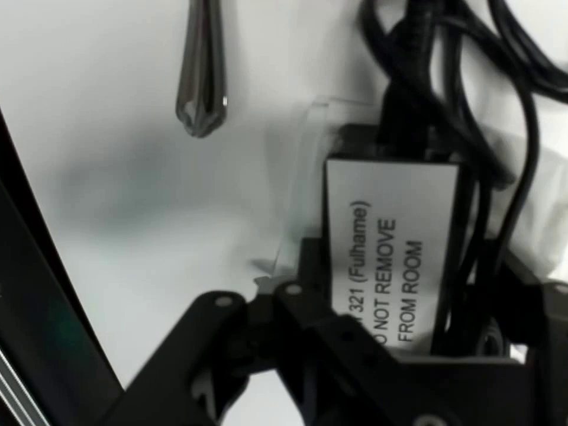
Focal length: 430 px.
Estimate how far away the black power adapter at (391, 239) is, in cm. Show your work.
True size ≈ 5.1 cm
Opposite edges: (324, 226), (461, 253)
Size in pixels = √((461 - 324)² + (253 - 226)²) = 140 px
Distance from the camera = focal length · true size / size in pixels = 430 · 5.1 / 140 = 15.7 cm
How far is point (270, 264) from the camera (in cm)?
19.0
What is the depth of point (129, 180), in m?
0.18
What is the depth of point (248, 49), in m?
0.15
